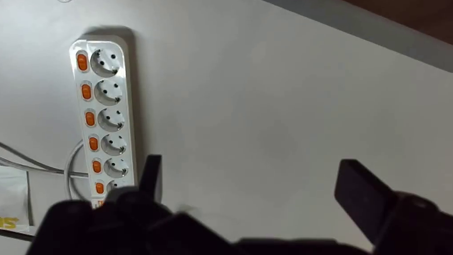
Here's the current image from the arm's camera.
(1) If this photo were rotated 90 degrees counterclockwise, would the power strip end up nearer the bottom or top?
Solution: bottom
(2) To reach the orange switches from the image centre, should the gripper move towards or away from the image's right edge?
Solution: away from
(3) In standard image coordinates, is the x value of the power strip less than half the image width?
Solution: yes
